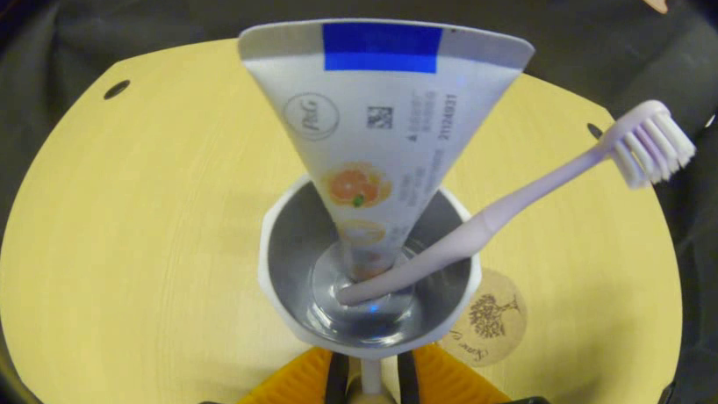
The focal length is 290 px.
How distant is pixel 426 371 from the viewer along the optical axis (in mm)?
96

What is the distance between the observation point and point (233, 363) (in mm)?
179

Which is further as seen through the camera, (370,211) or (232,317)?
(232,317)

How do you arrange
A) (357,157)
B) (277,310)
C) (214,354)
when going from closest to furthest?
(357,157), (277,310), (214,354)

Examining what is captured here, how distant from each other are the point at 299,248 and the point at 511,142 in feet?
1.14

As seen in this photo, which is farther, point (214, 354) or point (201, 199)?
point (201, 199)

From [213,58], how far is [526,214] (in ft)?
1.79

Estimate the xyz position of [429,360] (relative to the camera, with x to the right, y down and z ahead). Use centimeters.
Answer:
(3.1, 8.1, 10.5)

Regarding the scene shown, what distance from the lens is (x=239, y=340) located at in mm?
190

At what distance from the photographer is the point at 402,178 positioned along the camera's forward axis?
0.07 meters

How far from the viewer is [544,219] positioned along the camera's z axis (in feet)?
0.96

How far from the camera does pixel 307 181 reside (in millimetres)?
109

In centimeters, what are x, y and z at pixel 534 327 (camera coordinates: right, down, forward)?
(17.9, 14.3, 22.0)

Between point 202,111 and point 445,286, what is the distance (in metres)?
0.36

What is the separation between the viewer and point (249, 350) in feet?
0.61

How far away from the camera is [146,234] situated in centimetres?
22.3

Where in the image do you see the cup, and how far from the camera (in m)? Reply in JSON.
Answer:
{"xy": [285, 299], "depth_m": 0.103}

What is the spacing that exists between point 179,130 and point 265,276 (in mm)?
304
